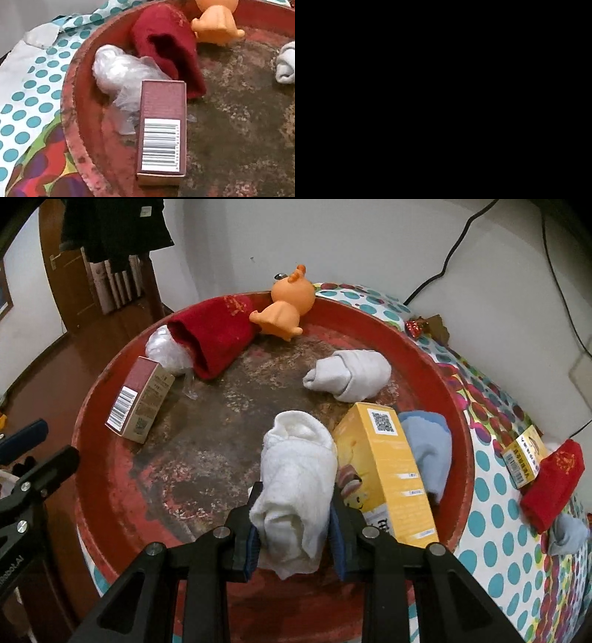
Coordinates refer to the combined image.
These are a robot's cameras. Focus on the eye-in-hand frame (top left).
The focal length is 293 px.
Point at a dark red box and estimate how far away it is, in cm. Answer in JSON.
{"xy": [161, 138], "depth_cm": 17.1}
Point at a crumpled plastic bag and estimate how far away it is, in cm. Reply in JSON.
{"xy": [119, 71], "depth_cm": 21.8}
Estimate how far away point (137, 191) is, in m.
0.19
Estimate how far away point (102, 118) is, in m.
0.23
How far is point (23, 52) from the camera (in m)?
0.59
